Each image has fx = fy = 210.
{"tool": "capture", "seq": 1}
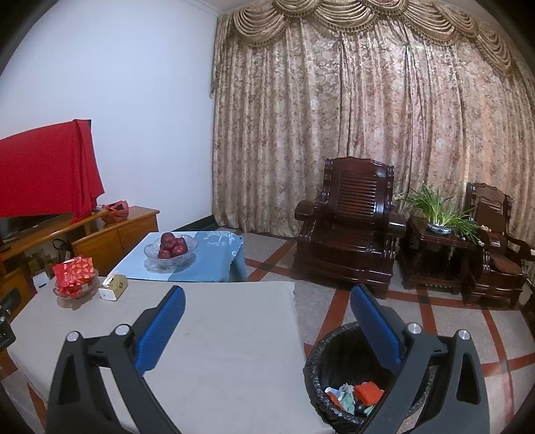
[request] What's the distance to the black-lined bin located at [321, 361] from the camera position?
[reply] Approx. 1.4 feet.
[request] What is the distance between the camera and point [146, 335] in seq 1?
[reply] Approx. 0.2 feet.
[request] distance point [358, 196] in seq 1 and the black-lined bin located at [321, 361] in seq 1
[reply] Approx. 5.7 feet.
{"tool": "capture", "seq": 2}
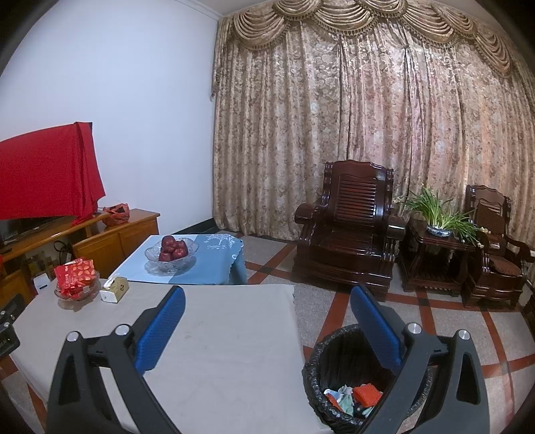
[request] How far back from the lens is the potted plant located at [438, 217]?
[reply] Approx. 4.2 feet.
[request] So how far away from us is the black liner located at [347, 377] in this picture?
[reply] Approx. 1.7 feet.
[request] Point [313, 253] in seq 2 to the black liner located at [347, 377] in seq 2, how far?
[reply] Approx. 3.6 feet.
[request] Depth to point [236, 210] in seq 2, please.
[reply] Approx. 9.1 feet.
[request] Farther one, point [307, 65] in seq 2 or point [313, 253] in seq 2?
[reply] Point [307, 65] in seq 2.
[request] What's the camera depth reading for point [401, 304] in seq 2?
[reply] Approx. 4.2 feet.
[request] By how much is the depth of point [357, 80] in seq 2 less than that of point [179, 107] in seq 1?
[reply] 1.2 feet.
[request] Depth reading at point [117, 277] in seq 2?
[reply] Approx. 2.2 feet.
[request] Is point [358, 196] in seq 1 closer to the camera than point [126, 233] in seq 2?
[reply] No.
